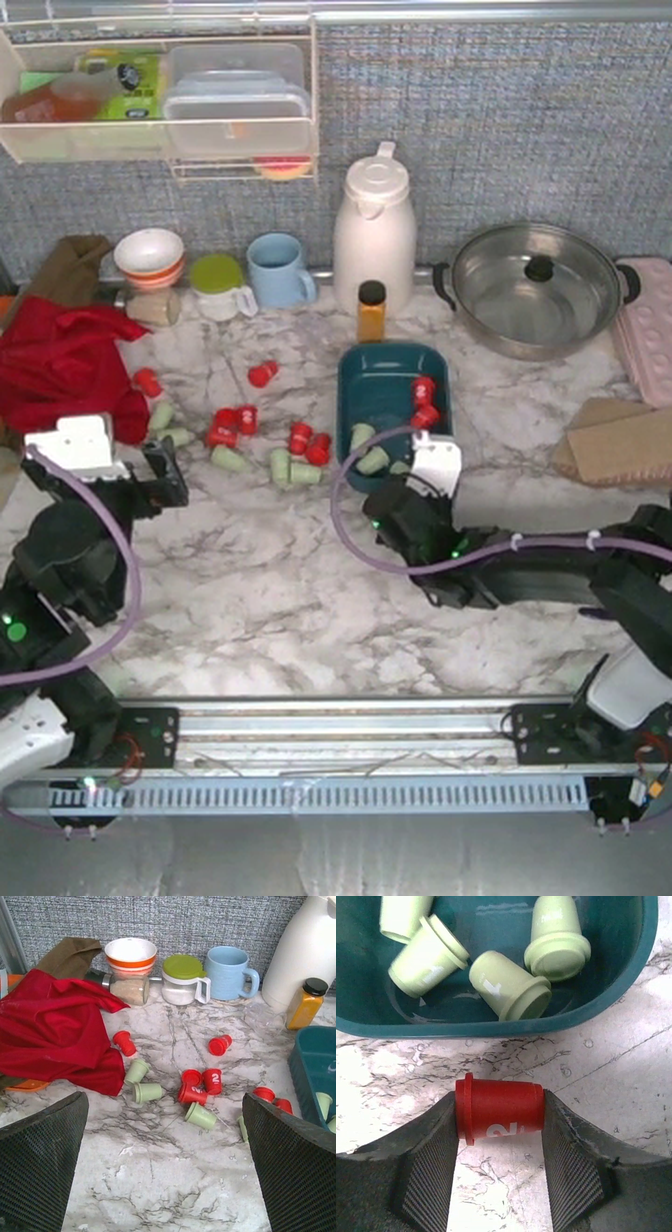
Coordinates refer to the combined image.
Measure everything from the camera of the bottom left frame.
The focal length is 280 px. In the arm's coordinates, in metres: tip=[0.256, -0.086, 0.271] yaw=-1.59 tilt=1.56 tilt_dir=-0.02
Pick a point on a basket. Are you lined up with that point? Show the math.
Basket: at (307, 1078)
Going straight down, the gripper lands at: (150, 1207)
Error right in the picture ≈ 0.238 m
Error up in the picture ≈ 0.170 m
Picture right, in the arm's axes = (cos(yaw), sin(yaw)) = (cos(-1.59), sin(-1.59)) = (-0.019, -1.000)
Picture up, in the arm's axes = (-sin(yaw), cos(yaw)) = (1.000, -0.019)
Move = error right × picture right + error up × picture up = 0.238 × (-0.019, -1.000) + 0.170 × (1.000, -0.019) = (0.165, -0.241) m
Goal = tip + move = (0.256, -0.086) + (0.165, -0.241) = (0.421, -0.327) m
Length of the move = √(0.165² + (-0.241)²) = 0.292 m
Lined up (within 0.02 m)? 0.292 ≥ 0.02, so no
